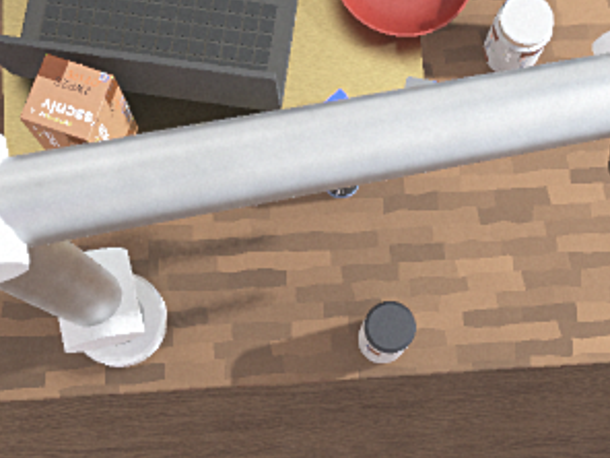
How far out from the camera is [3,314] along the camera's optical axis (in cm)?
140.2

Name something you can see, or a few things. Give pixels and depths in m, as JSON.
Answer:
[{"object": "box", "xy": [75, 106], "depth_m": 1.242}]

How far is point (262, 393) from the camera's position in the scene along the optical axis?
6.829 ft

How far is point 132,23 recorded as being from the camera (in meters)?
1.450

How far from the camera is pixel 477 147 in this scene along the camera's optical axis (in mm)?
816

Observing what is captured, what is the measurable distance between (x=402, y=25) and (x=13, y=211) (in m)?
0.779

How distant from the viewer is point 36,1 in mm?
1456

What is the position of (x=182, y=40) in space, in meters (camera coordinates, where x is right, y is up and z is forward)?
(-0.142, 0.218, 1.447)

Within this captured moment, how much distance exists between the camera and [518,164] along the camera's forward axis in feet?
4.710

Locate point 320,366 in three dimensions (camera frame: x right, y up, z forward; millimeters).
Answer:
(17, -151, 1393)

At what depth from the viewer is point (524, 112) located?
81.4cm

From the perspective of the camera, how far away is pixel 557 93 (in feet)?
2.684
